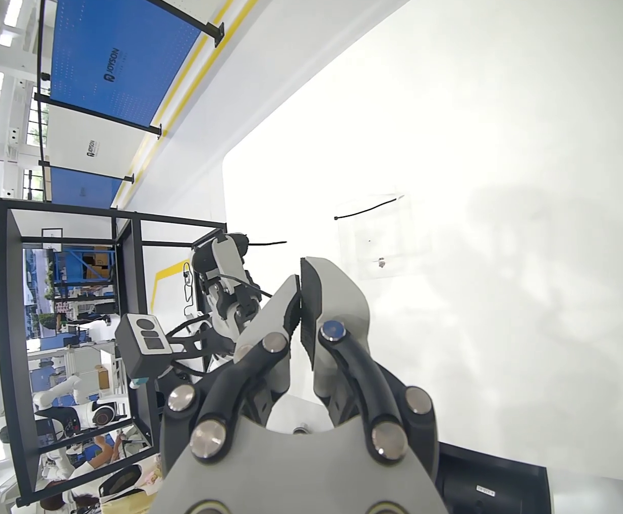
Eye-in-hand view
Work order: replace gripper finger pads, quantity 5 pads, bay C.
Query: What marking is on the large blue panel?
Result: It has a dark logo with the word JOYSON.
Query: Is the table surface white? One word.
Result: Yes
Query: closer one? the point near (499, 94) / the point at (245, 110)
Return JSON.
Result: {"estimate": "point near (499, 94)"}
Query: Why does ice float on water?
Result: Ice floats because it is less dense than liquid water.
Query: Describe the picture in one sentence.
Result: A robot gripper points over a white table with a thin black strip on it, with another robotic arm, a dark frame and blue panels off to the left.
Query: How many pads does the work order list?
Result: The work order lists 5 pads.
